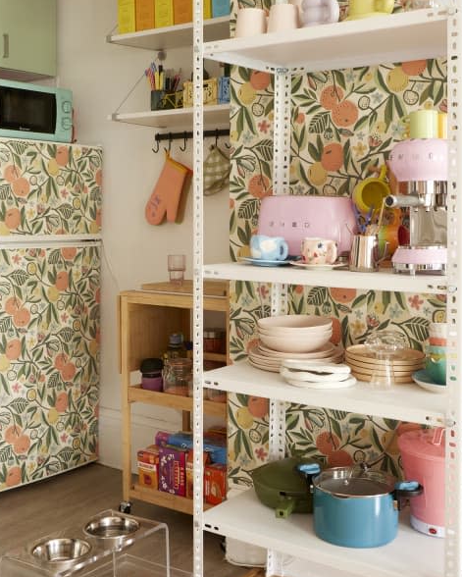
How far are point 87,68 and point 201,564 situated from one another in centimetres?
241

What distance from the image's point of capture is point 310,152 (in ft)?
8.22

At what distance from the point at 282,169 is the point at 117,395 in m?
1.67

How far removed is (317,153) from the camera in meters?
2.49

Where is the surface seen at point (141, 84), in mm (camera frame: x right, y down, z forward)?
(-396, -903, 3579)

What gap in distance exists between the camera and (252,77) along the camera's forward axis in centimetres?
260

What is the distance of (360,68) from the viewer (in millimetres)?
2377

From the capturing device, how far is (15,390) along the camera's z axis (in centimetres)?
338

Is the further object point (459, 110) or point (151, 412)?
point (151, 412)

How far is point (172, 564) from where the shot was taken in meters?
2.69

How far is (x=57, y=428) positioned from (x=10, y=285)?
688 millimetres

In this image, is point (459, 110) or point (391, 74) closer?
point (459, 110)

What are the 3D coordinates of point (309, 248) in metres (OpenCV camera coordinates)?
(0.20, -0.10, 2.09)

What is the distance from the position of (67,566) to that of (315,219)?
3.73 ft

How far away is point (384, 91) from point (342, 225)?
17.2 inches

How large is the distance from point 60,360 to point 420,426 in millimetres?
1777

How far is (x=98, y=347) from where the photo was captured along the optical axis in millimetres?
3806

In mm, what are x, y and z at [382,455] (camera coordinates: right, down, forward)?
(443, 490, 2419)

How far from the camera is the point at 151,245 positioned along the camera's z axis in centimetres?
362

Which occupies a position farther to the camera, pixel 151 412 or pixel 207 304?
pixel 151 412

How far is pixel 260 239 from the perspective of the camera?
7.17 ft

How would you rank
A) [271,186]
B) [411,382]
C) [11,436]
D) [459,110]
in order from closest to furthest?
[459,110]
[411,382]
[271,186]
[11,436]

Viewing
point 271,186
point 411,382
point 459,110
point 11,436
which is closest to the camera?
point 459,110
